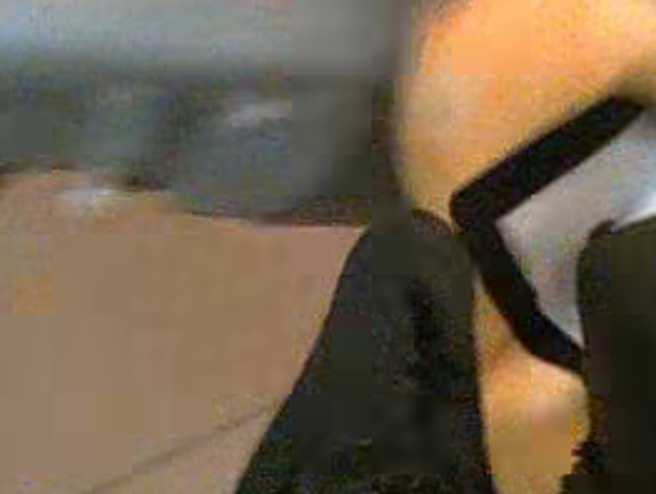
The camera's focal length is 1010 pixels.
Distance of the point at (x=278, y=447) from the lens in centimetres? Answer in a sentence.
The distance from the camera to the point at (x=278, y=447) is 6.9 centimetres.
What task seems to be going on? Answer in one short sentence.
The gripper seems to be reaching for or grasping an object, but the exact task is unclear.
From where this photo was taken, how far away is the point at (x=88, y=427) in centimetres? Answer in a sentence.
Looking through the camera, the point at (x=88, y=427) is about 90.5 centimetres away.
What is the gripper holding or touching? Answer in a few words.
Possibly an orange object with a black-edged pale patch
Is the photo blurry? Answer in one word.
Yes
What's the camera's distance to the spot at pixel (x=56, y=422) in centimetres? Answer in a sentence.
The estimated depth of the spot at pixel (x=56, y=422) from the camera is 91.6 centimetres.
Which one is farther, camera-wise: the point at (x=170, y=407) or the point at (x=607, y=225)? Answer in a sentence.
Between the point at (x=170, y=407) and the point at (x=607, y=225), the object deeper in the scene is the point at (x=170, y=407).
